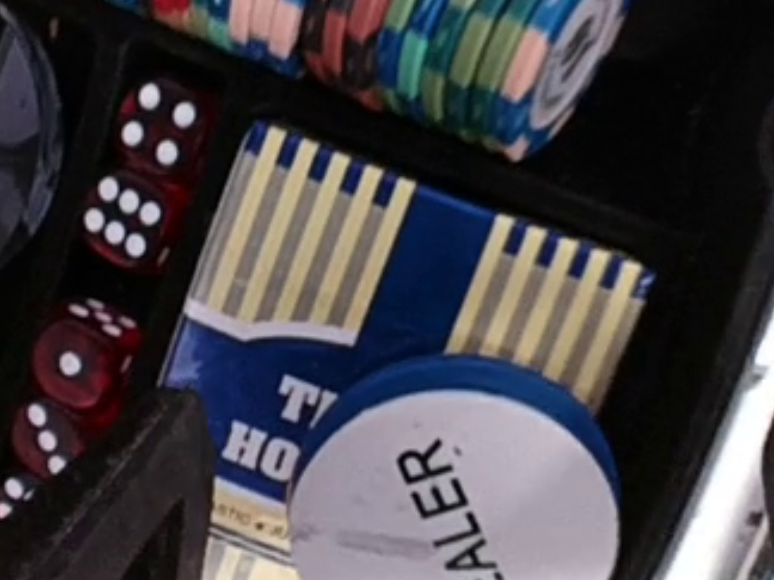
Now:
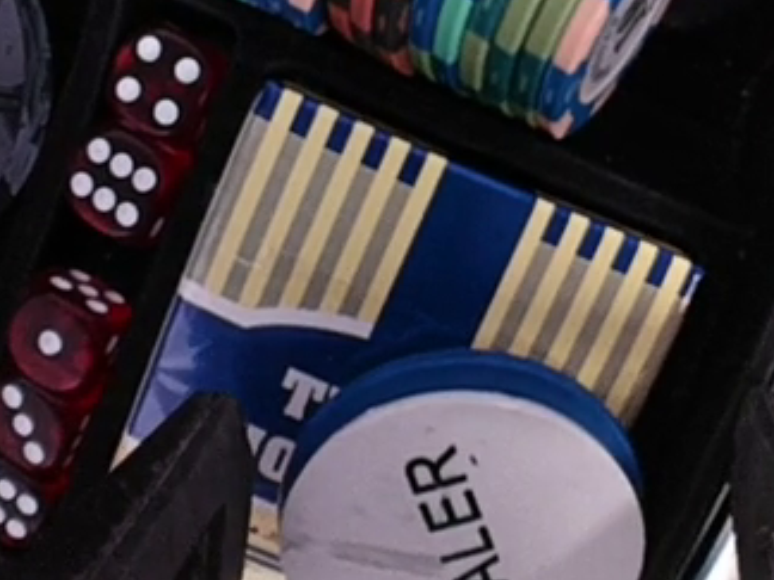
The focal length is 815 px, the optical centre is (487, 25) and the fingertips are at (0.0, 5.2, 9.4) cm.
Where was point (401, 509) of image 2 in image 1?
[395, 499]
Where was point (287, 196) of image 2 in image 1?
[276, 222]
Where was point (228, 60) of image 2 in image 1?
[219, 105]
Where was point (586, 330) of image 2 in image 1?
[548, 331]
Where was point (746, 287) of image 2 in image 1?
[698, 288]
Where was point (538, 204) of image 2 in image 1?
[498, 219]
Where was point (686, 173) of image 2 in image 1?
[640, 187]
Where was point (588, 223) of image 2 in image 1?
[545, 234]
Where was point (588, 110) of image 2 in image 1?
[544, 135]
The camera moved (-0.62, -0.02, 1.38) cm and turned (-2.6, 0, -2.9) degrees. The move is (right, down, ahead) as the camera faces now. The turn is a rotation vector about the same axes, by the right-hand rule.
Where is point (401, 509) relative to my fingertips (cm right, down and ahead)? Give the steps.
Match in image 1: (395, 499)
Lens distortion: large, but it has little effect on this depth
With the camera's turn undone = (395, 499) rotated by (2.6, 0, 2.9) degrees = (375, 446)
Shift in y = 446 - 509 = -63 px
Pixels from centre = 446 - 25 = 421 px
Depth = (focal length * move down - pixels from centre * move ahead) / shift = (815 * (-0.02) - 421 * 1.38) / (-63) = (-16.3 - 580.98) / (-63) = -597.28 / (-63) = 9.5 cm
Right of the camera: about -1.1 cm
Down from the camera: about 6.4 cm
Offset = (right, down, depth) - fingertips = (-1.1, 6.4, 9.5) - (0.0, 5.2, 9.4) = (-1.1, 1.2, 0.1) cm
Between the fingers? maybe
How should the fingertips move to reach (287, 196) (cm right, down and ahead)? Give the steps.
Match in image 1: (276, 222)
Lens distortion: too large to triangulate
Estimated depth: about 10.2 cm
Right of the camera = (x - centre x) * depth / focal length = (287 - 487) * 10.2 / 815 = -2.5 cm
Down from the camera = (y - centre y) * depth / focal length = (196 - 25) * 10.2 / 815 = 2.1 cm
Offset = (right, down, depth) - fingertips = (-2.5, 2.1, 10.2) - (0.0, 5.2, 9.4) = (-2.5, -3.1, 0.8) cm
Between the fingers? no
